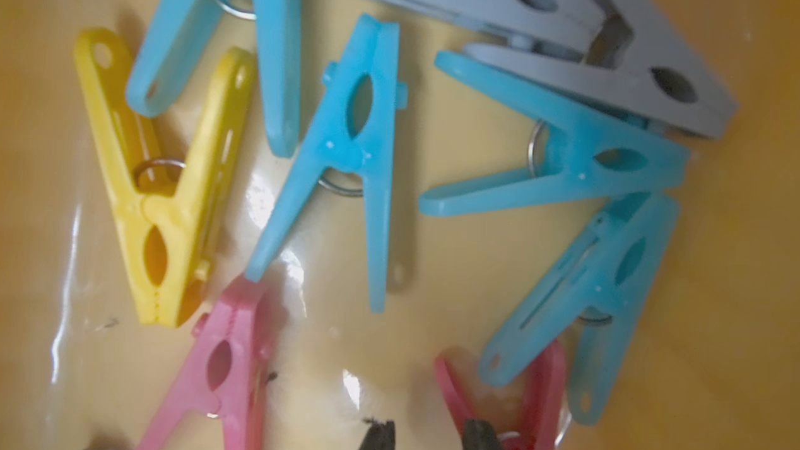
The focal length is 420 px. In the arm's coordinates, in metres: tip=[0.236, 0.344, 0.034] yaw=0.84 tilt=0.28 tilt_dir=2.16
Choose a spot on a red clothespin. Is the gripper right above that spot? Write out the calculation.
Red clothespin: pixel (546, 401)
Going straight down, the gripper lands at: (427, 399)
Error right in the image ≈ 0.028 m
Error up in the image ≈ 0.003 m
Image right, in the arm's axes = (cos(yaw), sin(yaw)) = (cos(0.84), sin(0.84)) = (0.667, 0.745)
Image up, in the arm's axes = (-sin(yaw), cos(yaw)) = (-0.745, 0.667)
Move = error right * image right + error up * image up = 0.028 * (0.667, 0.745) + 0.003 * (-0.745, 0.667) = (0.016, 0.023) m
Goal = tip + move = (0.236, 0.344) + (0.016, 0.023) = (0.252, 0.367) m
Length of the move = sqrt(0.016^2 + 0.023^2) = 0.028 m
Lined up (within 0.02 m)? 0.028 >= 0.02, so no
